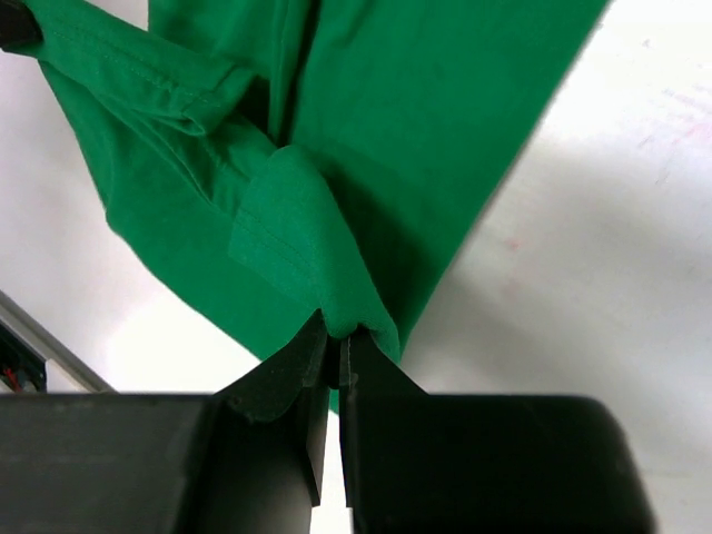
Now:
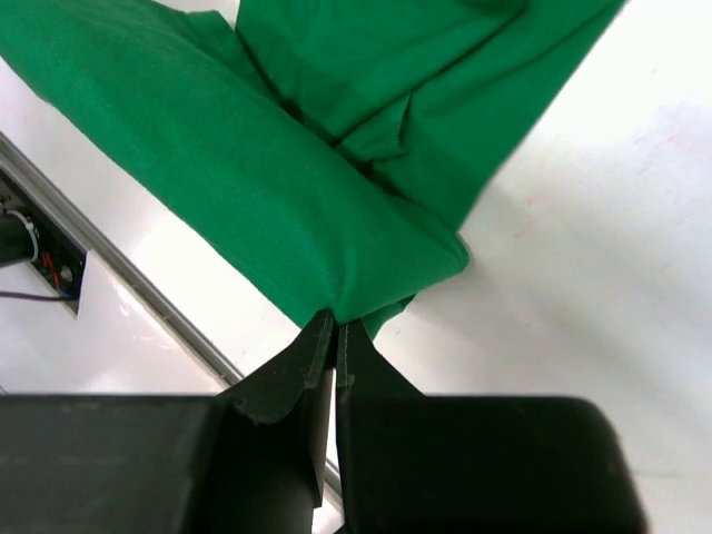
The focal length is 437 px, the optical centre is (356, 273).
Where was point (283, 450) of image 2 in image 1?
on the gripper
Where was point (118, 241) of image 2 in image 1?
[79, 351]
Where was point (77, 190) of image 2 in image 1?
[33, 301]
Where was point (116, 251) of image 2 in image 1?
[80, 361]
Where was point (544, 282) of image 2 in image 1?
[558, 344]
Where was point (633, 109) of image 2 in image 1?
[628, 102]
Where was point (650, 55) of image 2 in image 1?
[634, 27]
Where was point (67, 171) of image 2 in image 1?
[20, 282]
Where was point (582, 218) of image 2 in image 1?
[590, 256]
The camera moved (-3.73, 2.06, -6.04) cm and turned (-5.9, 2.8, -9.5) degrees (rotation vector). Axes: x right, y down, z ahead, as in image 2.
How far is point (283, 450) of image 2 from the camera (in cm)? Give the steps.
Match in image 1: it moves with the camera, so can't triangulate
Depth ≈ 5.1 cm
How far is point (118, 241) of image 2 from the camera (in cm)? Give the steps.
Match in image 1: (79, 351)
Lens distortion: small
Corrected for the turn = (79, 351) rotated by (5.9, -2.8, 9.5) degrees = (45, 258)
Shift in x = 45 - 118 = -73 px
Pixels from centre = 45 - 356 = -311 px
Depth = (focal length × move right - pixels from centre × move ahead) / shift = (437 × (-3.73) - (-311) × (-6.04)) / (-73) = (-1630.01 - 1878.44) / (-73) = -3508.45 / (-73) = 48.1 cm
